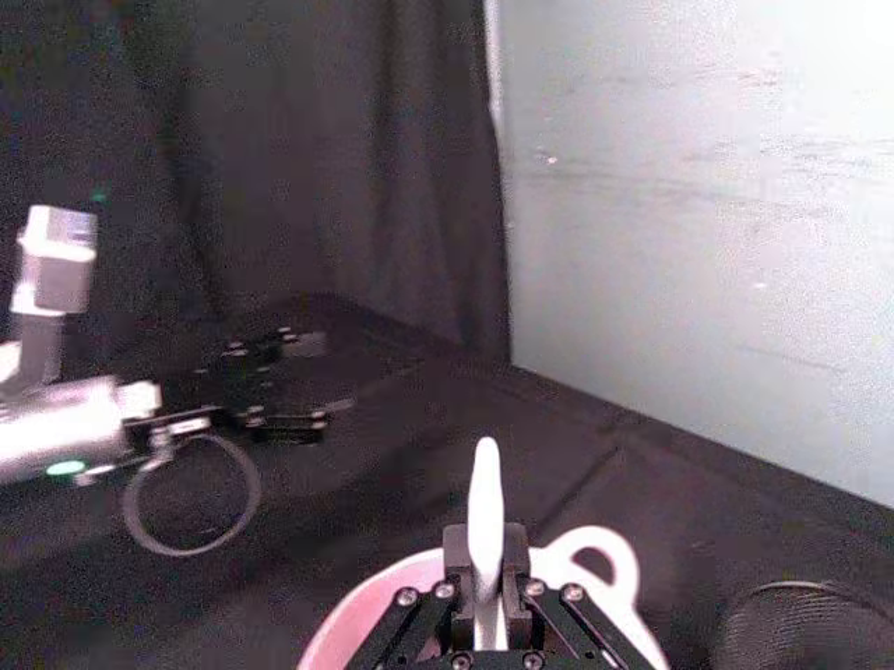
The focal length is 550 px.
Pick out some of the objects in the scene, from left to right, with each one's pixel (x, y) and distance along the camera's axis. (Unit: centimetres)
1. pink bowl: [340, 635], 28.6 cm
2. black mesh basket: [777, 626], 24.7 cm

